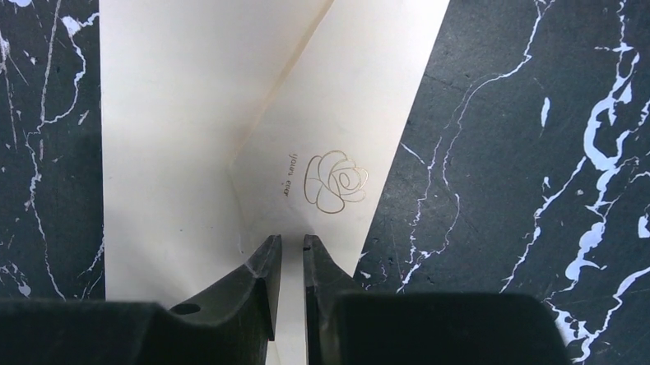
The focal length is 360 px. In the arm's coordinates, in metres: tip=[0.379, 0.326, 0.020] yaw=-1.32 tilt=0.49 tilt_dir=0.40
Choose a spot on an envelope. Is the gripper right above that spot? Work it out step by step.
Envelope: pixel (266, 85)
Going straight down, the gripper lands at: (291, 239)
Error right in the picture ≈ -0.007 m
Error up in the picture ≈ 0.063 m
Picture right, in the arm's axes = (cos(yaw), sin(yaw)) = (cos(-1.32), sin(-1.32)) = (0.248, -0.969)
Picture up, in the arm's axes = (-sin(yaw), cos(yaw)) = (0.969, 0.248)
Move = error right * picture right + error up * picture up = -0.007 * (0.248, -0.969) + 0.063 * (0.969, 0.248) = (0.059, 0.022) m
Target = tip + move = (0.379, 0.326) + (0.059, 0.022) = (0.438, 0.348) m
Distance to move = sqrt(0.059^2 + 0.022^2) = 0.063 m
Lined up (within 0.02 m)? 0.063 >= 0.02, so no
